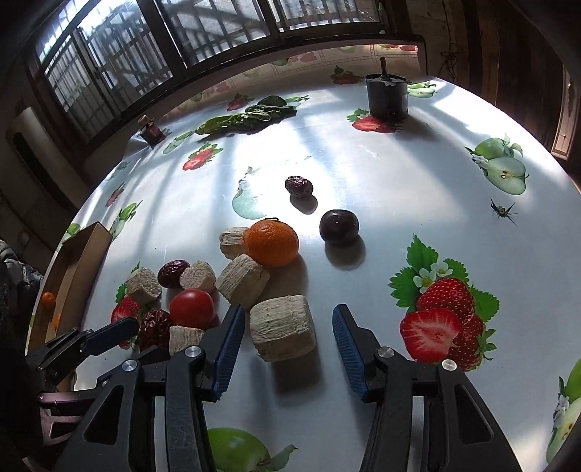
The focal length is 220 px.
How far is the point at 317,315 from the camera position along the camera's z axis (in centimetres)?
12.9

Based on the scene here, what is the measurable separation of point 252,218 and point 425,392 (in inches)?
6.98

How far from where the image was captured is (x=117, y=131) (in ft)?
3.497

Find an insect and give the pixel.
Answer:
(503, 210)

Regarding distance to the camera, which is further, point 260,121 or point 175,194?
point 260,121

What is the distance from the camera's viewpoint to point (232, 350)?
0.092m

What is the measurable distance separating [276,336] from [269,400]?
1.77 inches

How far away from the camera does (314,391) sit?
4.09 inches

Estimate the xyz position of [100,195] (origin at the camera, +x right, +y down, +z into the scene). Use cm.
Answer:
(-50.2, -15.1, 43.1)

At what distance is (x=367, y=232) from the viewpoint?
15.2 cm

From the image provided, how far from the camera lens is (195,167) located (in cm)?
29.6

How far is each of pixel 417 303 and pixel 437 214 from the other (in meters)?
0.077

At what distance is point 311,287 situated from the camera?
0.463ft

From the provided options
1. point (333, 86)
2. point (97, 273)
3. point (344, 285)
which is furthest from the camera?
point (333, 86)

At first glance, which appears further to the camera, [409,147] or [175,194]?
[175,194]

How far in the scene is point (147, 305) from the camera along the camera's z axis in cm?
17.2

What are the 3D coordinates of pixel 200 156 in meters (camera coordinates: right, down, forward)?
(-0.138, -0.151, 0.316)

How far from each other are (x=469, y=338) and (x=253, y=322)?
126mm
